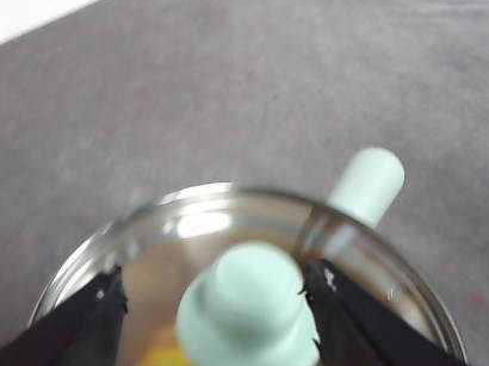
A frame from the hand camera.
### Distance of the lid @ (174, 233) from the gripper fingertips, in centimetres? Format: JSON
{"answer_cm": 11.8}

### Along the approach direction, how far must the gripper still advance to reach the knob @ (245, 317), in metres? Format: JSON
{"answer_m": 0.031}

